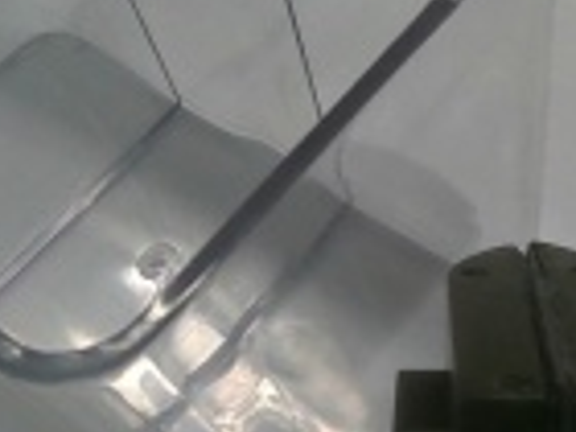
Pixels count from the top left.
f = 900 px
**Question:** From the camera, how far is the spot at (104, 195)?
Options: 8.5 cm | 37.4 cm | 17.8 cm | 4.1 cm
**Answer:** 17.8 cm

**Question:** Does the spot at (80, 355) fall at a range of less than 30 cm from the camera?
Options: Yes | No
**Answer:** Yes

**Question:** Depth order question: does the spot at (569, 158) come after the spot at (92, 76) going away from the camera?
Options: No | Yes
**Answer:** No

